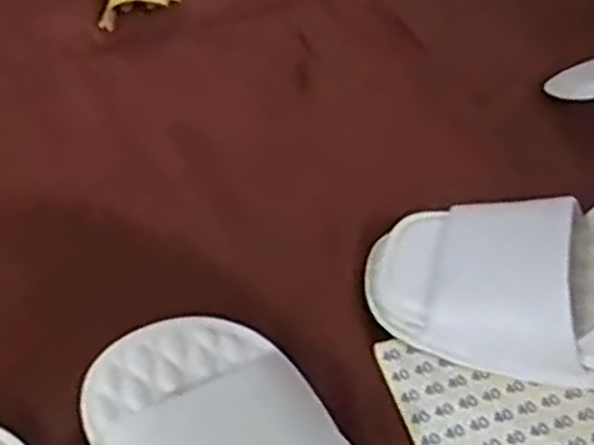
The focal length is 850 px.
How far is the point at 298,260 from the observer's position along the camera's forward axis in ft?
1.798

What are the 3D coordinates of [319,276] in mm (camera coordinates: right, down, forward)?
(14, 34, 534)

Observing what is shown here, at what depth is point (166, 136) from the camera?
62.8cm

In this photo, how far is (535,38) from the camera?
837mm

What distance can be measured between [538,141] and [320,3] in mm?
289

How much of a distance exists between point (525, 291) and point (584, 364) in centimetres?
4.9

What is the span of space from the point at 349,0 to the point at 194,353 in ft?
1.409

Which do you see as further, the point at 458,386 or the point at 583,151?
the point at 583,151

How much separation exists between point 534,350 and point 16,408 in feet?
0.919

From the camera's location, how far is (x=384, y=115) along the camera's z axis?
2.062ft

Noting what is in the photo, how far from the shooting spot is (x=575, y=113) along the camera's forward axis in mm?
594

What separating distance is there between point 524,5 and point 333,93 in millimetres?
285

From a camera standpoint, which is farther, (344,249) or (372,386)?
(344,249)

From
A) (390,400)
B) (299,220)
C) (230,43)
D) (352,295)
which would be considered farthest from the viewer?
(230,43)

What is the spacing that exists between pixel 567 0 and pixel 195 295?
46.9cm

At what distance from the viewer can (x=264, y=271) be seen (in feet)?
1.797

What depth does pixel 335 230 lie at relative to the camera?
55.8 cm

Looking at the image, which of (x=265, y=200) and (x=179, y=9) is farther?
(x=179, y=9)

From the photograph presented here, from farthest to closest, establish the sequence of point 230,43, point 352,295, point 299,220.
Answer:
point 230,43, point 299,220, point 352,295

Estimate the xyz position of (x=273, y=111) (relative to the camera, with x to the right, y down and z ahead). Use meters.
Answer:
(-0.018, -0.084, 0.649)

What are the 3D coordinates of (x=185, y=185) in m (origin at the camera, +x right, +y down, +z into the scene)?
(-0.077, -0.026, 0.604)

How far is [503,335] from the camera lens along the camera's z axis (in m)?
0.461

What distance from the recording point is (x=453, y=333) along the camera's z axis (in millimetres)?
470
